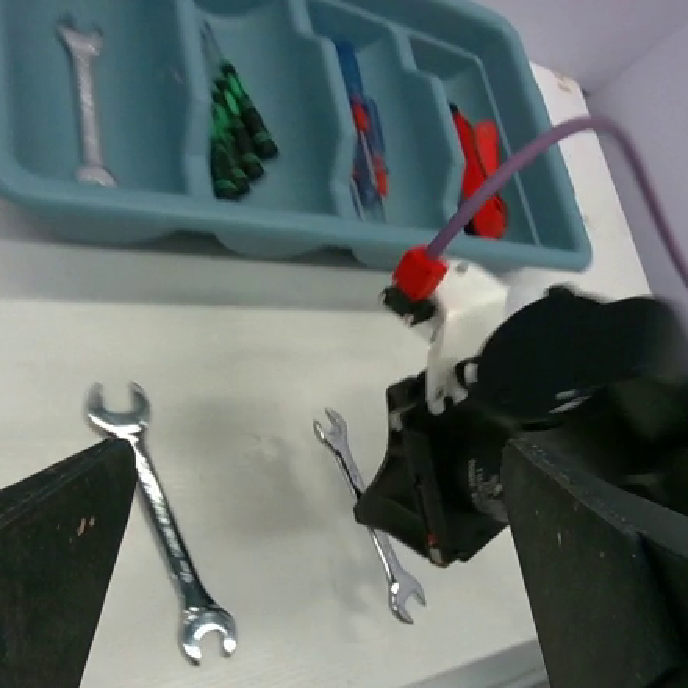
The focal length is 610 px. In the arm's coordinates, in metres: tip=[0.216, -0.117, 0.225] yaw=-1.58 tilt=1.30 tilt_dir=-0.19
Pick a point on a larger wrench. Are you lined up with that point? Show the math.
Larger wrench: pixel (83, 47)
Where the gripper would land if lowered straight down: (88, 541)
Error right in the picture: about -0.053 m
Error up in the picture: about 0.349 m
Picture right, in the arm's axes = (cos(yaw), sin(yaw)) = (cos(-1.58), sin(-1.58)) = (-0.009, -1.000)
Picture up, in the arm's axes = (-sin(yaw), cos(yaw)) = (1.000, -0.009)
Move = error right * picture right + error up * picture up = -0.053 * (-0.009, -1.000) + 0.349 * (1.000, -0.009) = (0.349, 0.050) m
Goal = tip + move = (0.216, -0.117) + (0.349, 0.050) = (0.565, -0.067) m
Distance to move = sqrt(0.349^2 + 0.050^2) = 0.353 m
Lined up (within 0.02 m)? 0.353 >= 0.02, so no
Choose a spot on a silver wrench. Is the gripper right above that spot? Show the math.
Silver wrench: pixel (202, 618)
Where the gripper would land if lowered straight down: (88, 541)
Error right in the picture: about 0.069 m
Error up in the picture: about -0.041 m
Picture right, in the arm's axes = (cos(yaw), sin(yaw)) = (cos(-1.58), sin(-1.58)) = (-0.009, -1.000)
Picture up, in the arm's axes = (-sin(yaw), cos(yaw)) = (1.000, -0.009)
Move = error right * picture right + error up * picture up = 0.069 * (-0.009, -1.000) + (-0.041) * (1.000, -0.009) = (-0.042, -0.069) m
Goal = tip + move = (0.216, -0.117) + (-0.042, -0.069) = (0.174, -0.186) m
Distance to move = sqrt((-0.042)^2 + (-0.069)^2) = 0.081 m
Lined up (within 0.02 m)? 0.081 >= 0.02, so no
